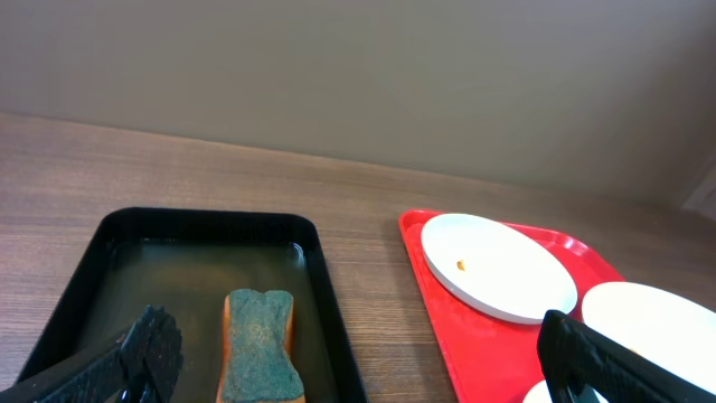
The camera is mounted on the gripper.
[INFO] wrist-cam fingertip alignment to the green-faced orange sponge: left by 6.4 centimeters and down by 13.0 centimeters
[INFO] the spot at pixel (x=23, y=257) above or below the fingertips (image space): above
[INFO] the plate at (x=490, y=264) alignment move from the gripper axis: right by 15.8 centimeters and down by 19.2 centimeters
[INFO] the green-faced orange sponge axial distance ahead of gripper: 8.6 centimeters
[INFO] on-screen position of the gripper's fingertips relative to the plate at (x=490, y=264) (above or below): below
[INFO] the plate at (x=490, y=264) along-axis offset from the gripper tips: 29.5 centimeters
